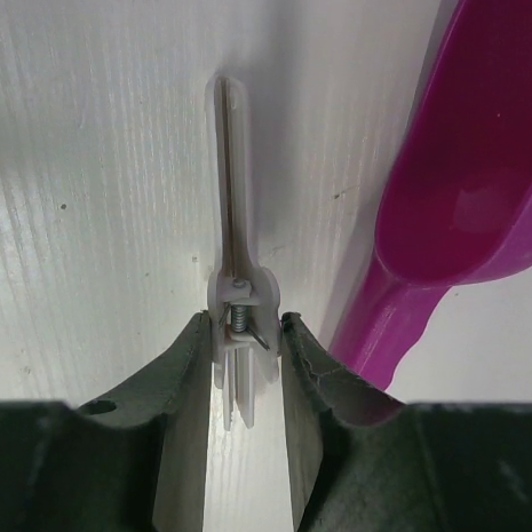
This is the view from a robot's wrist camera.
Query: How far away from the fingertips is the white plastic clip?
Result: 1.2 cm
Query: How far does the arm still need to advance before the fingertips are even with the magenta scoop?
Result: 1.9 cm
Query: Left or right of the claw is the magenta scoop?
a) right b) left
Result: a
